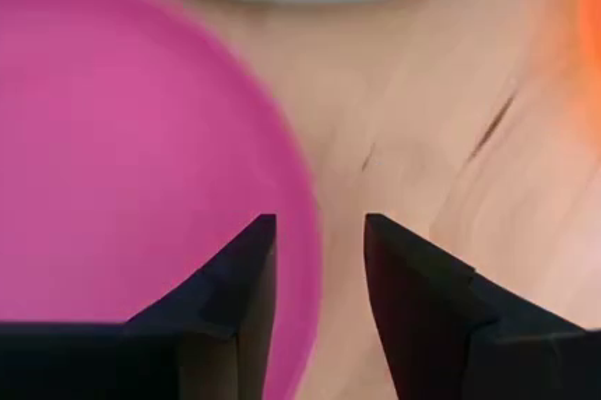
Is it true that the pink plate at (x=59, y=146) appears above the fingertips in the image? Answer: yes
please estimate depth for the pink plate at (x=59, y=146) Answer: around 0.163 metres
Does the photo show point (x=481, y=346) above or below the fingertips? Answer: below
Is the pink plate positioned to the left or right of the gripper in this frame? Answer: left
